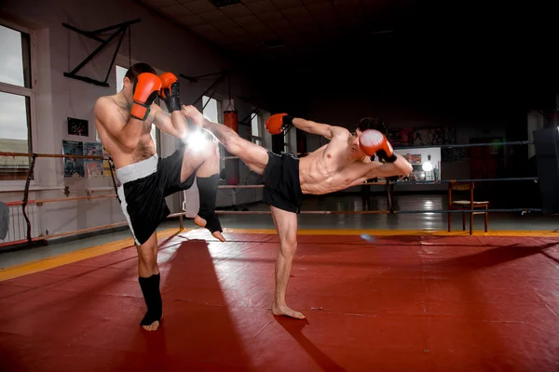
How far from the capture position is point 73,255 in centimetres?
360

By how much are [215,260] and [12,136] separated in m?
3.27

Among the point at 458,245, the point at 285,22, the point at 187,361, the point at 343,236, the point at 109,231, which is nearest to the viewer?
the point at 187,361

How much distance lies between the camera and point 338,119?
521 inches

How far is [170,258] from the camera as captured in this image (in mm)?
3400

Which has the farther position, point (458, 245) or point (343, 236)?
point (343, 236)

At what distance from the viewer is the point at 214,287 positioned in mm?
2471

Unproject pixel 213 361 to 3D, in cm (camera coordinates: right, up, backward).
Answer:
(-27, -73, -149)

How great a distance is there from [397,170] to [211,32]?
7.06 metres

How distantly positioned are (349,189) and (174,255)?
10.8 meters

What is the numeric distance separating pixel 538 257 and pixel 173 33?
272 inches

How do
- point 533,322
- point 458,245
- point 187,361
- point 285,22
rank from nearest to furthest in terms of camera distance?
point 187,361
point 533,322
point 458,245
point 285,22

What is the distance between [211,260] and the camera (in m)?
3.25

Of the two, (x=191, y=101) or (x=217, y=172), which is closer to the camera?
(x=217, y=172)

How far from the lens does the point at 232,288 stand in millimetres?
2441

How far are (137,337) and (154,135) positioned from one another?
562 centimetres

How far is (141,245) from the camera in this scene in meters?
1.86

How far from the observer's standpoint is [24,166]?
4.58 metres

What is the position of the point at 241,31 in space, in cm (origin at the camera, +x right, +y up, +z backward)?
(-82, 336, -780)

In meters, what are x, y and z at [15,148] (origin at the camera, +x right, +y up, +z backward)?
(-3.30, 0.47, -4.49)

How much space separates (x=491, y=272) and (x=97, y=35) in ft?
18.9

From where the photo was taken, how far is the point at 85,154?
5.09 metres

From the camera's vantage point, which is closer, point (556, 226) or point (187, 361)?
point (187, 361)
